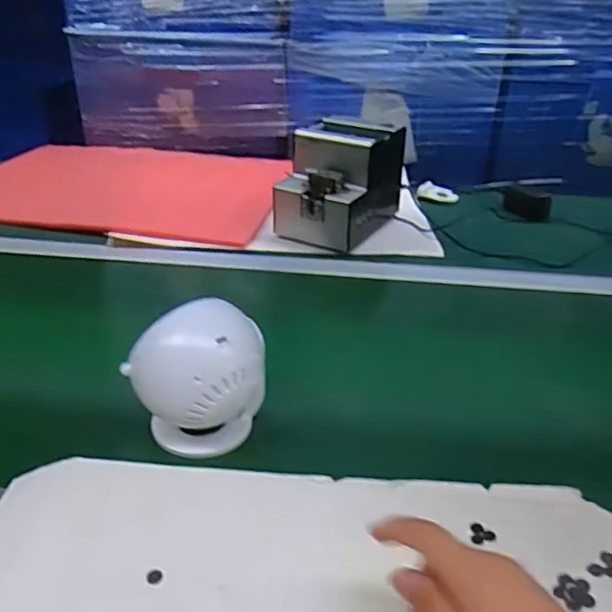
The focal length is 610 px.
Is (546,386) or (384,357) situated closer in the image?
(546,386)

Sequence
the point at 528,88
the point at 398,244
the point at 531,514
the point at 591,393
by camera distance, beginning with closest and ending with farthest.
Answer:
the point at 531,514, the point at 398,244, the point at 591,393, the point at 528,88

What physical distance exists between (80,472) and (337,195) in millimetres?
523

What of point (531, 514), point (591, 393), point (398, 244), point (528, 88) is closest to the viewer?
point (531, 514)

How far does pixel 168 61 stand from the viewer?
3.800 feet

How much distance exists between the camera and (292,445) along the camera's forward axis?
4.110ft

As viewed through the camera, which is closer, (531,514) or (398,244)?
(531,514)

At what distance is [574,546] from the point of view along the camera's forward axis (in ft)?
1.46

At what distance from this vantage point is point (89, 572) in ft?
1.35

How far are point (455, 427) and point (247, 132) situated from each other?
2.317 feet

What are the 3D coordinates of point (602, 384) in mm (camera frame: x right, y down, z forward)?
(489, 129, 1009)

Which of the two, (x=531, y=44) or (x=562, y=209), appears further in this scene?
(x=531, y=44)

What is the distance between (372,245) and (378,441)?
47.7cm

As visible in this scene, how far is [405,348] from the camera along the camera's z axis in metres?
1.23

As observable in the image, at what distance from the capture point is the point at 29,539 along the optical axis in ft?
1.40

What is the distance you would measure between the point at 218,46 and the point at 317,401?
718mm

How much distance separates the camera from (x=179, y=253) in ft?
2.80

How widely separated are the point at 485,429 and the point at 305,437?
0.36m

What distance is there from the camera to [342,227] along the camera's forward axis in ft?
2.79

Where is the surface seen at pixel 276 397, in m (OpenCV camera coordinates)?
(-0.062, 0.190, 1.276)

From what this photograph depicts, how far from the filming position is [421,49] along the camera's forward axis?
113.6 cm

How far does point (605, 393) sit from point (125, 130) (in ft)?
3.31

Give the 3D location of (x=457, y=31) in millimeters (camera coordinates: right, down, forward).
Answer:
(275, -496, 1109)
